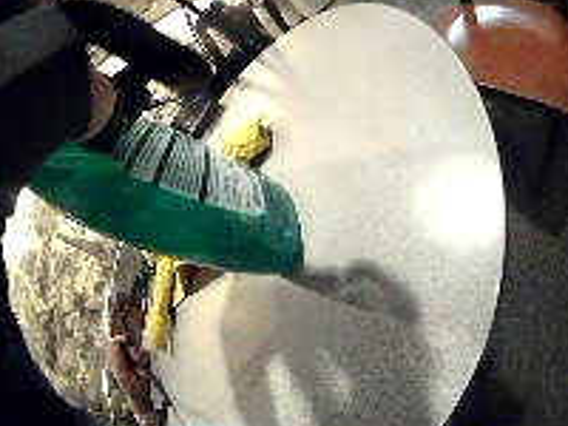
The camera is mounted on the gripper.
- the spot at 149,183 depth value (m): 0.078
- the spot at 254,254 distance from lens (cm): 10.7
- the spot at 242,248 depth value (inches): 4.1
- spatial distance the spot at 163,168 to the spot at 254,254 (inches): 2.2
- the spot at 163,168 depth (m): 0.085
